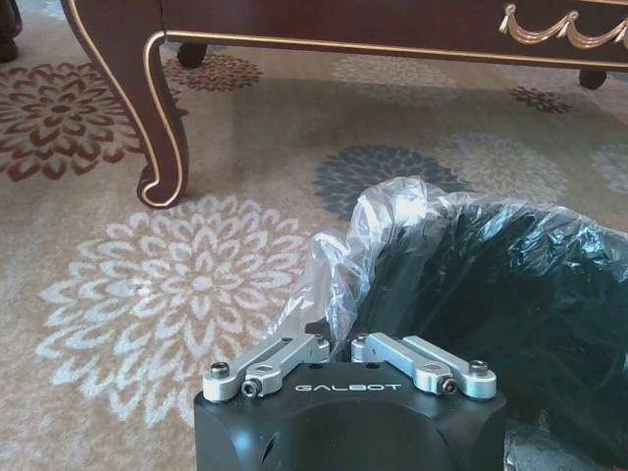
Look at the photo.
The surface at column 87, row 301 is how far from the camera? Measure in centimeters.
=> 57.7 centimeters or so.
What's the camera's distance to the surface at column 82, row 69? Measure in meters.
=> The camera is 1.123 meters from the surface at column 82, row 69.
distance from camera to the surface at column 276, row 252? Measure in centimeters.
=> Maybe 69.4 centimeters.
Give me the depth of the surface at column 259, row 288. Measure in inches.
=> Depth: 24.9 inches.
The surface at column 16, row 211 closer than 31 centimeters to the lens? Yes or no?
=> no
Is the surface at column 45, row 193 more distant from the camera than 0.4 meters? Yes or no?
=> yes
